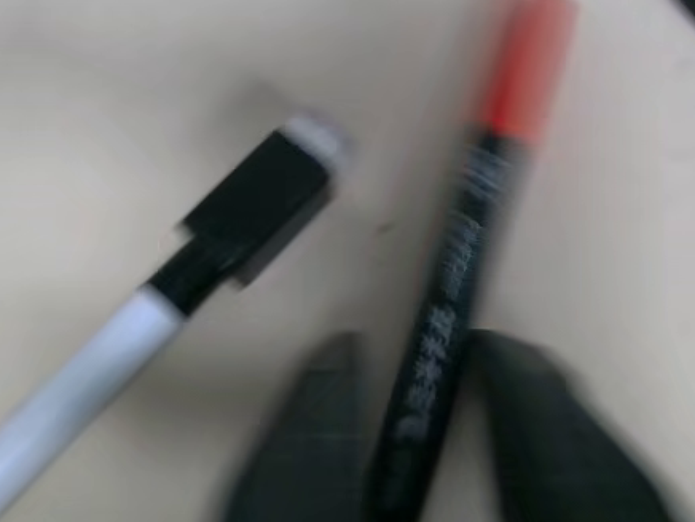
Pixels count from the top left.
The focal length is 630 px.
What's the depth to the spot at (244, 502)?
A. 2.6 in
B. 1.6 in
A
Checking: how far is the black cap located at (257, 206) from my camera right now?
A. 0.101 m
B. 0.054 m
A
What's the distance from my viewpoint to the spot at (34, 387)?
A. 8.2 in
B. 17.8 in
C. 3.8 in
C
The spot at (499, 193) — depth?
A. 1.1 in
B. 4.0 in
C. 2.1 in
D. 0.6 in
B
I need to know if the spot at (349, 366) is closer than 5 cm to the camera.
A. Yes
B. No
B
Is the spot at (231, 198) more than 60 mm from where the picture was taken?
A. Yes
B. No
A
